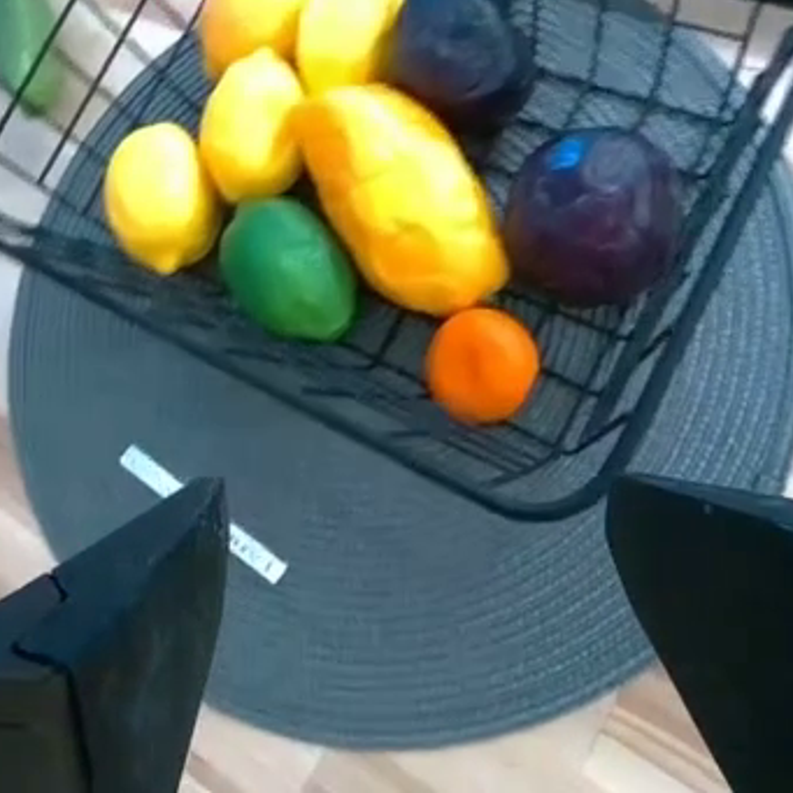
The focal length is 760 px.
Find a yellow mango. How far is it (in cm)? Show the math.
Position in the image: (394, 189)
Opposite edges: (333, 89), (470, 305)
Size in pixels = √((470 − 333)² + (305 − 89)²) = 256 px
True size ≈ 10.6 cm
Depth = focal length × true size ÷ size in pixels = 760 × 10.6 ÷ 256 = 31.5 cm
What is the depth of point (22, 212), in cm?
42.4
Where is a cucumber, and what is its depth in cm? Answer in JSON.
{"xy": [12, 12], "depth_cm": 41.7}
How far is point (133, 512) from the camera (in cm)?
35.6
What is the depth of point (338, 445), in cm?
33.5
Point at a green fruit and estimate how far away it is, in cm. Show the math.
Position in the image: (287, 268)
Opposite edges: (286, 198), (286, 336)
Size in pixels = 336 − 198 = 138 px
True size ≈ 5.7 cm
Depth = focal length × true size ÷ size in pixels = 760 × 5.7 ÷ 138 = 31.4 cm
